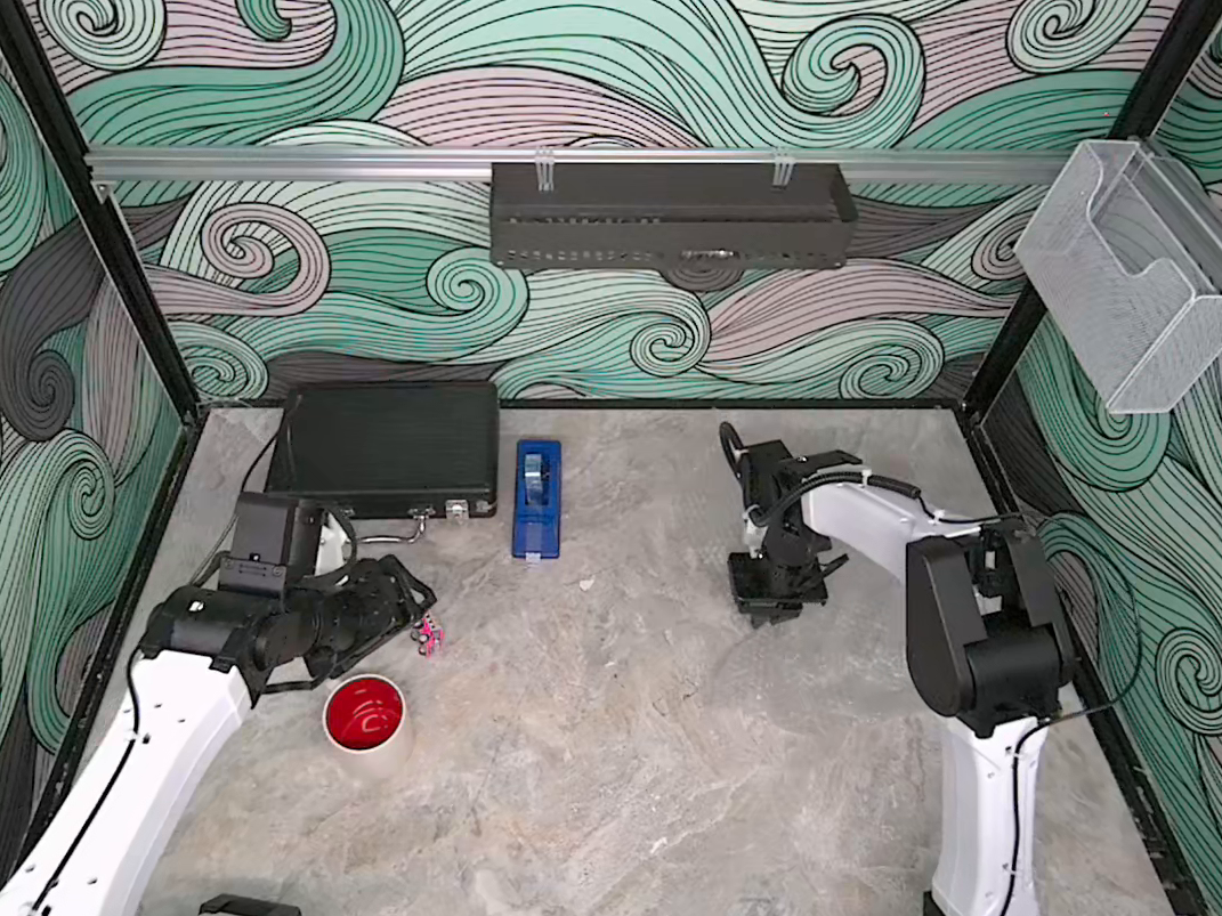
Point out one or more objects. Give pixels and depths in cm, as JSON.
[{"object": "black carrying case", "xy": [330, 456], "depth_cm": 110.1}]
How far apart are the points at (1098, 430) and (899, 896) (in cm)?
60.9
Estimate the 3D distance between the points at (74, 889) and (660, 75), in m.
0.888
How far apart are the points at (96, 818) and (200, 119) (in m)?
0.800
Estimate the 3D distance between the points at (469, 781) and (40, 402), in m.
0.632
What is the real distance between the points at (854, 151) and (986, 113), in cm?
14.5
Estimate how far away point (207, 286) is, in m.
1.131
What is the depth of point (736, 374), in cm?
124.3
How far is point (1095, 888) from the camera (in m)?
0.809
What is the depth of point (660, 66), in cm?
90.5
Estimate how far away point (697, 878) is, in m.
0.817
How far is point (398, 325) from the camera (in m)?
1.185
